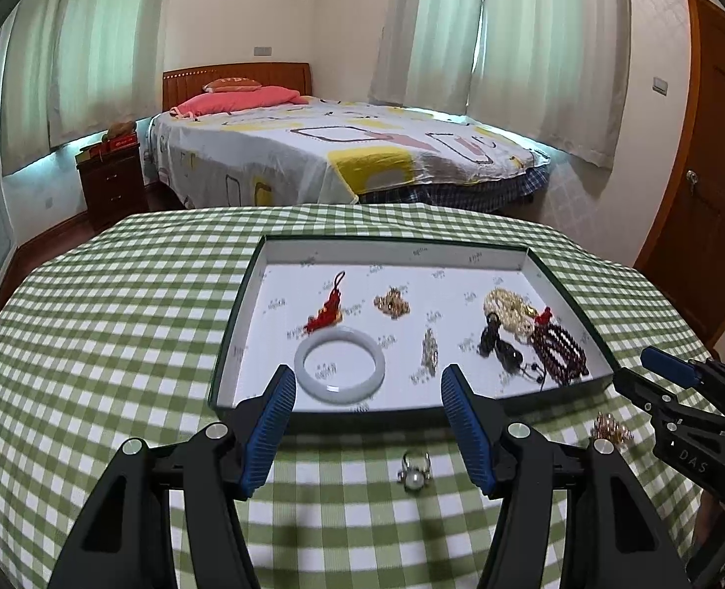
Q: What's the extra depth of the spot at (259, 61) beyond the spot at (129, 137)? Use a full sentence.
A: Depth-wise, the spot at (259, 61) exceeds the spot at (129, 137) by 24 inches.
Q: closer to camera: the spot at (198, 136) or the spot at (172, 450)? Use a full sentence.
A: In the depth comparison of the spot at (198, 136) and the spot at (172, 450), the closer one is the spot at (172, 450).
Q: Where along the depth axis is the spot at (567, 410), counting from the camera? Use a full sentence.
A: The distance from the camera to the spot at (567, 410) is 8 inches.
